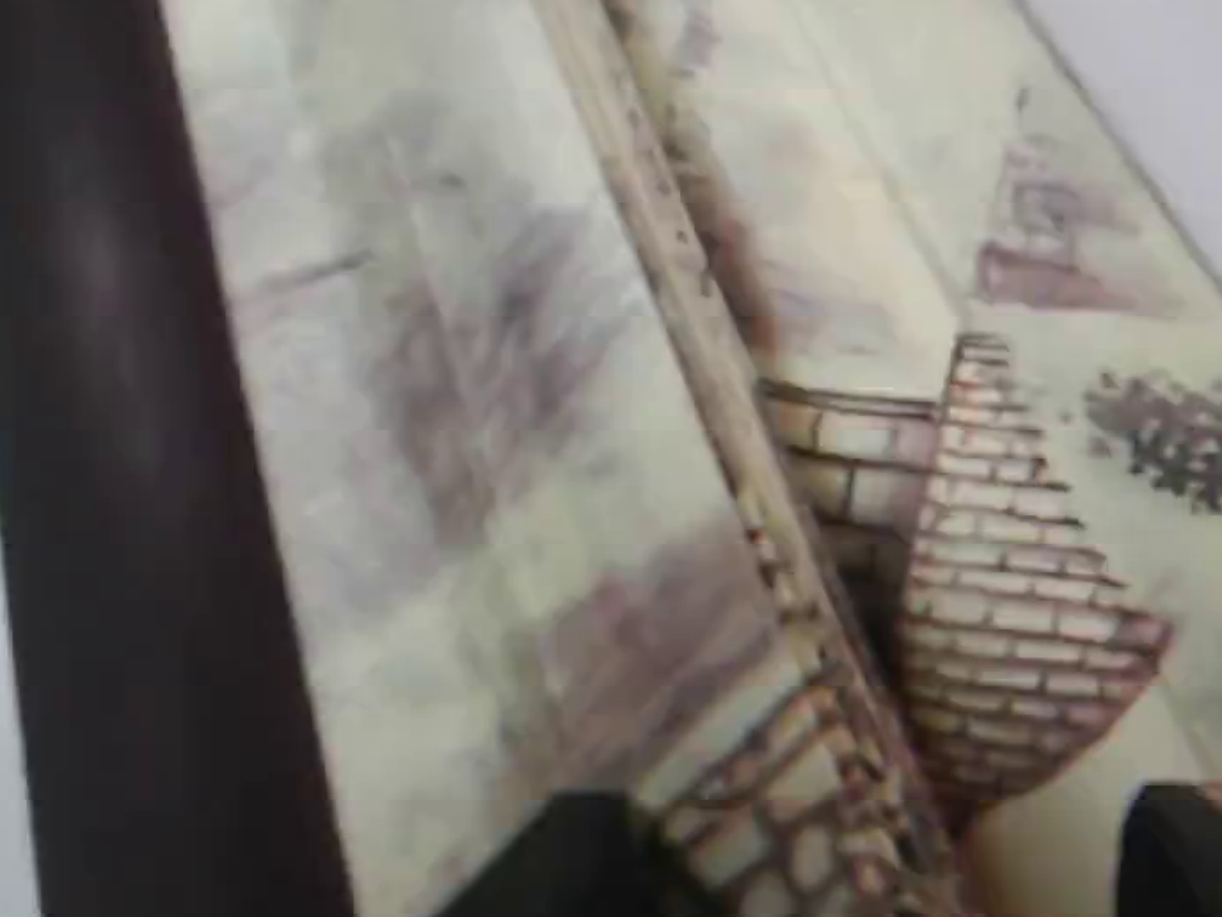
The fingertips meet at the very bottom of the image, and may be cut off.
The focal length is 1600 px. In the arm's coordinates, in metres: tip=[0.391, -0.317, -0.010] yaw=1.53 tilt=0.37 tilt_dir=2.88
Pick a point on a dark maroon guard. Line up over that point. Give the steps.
Dark maroon guard: at (119, 560)
Where the gripper would land: (870, 909)
Offset right in the image ≈ -0.057 m
Offset up in the image ≈ 0.026 m
Image right, in the arm's axes = (cos(yaw), sin(yaw)) = (cos(1.53), sin(1.53)) = (0.041, 0.999)
Image up, in the arm's axes = (-sin(yaw), cos(yaw)) = (-0.999, 0.041)
Move = offset right × image right + offset up × image up = -0.057 × (0.041, 0.999) + 0.026 × (-0.999, 0.041) = (-0.028, -0.056) m
Target = tip + move = (0.391, -0.317) + (-0.028, -0.056) = (0.363, -0.373) m
Distance to move = √((-0.028)² + (-0.056)²) = 0.063 m
Lined up already (within 0.02 m)? 0.063 ≥ 0.02, so no
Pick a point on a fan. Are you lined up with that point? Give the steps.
Fan: at (1006, 582)
Where the gripper would land: (870, 909)
Offset right in the image ≈ 0.014 m
Offset up in the image ≈ 0.024 m
Image right, in the arm's axes = (cos(yaw), sin(yaw)) = (cos(1.53), sin(1.53)) = (0.041, 0.999)
Image up, in the arm's axes = (-sin(yaw), cos(yaw)) = (-0.999, 0.041)
Move = offset right × image right + offset up × image up = 0.014 × (0.041, 0.999) + 0.024 × (-0.999, 0.041) = (-0.023, 0.015) m
Target = tip + move = (0.391, -0.317) + (-0.023, 0.015) = (0.368, -0.302) m
Distance to move = √((-0.023)² + 0.015²) = 0.027 m
Lined up (within 0.02 m)? 0.027 ≥ 0.02, so no
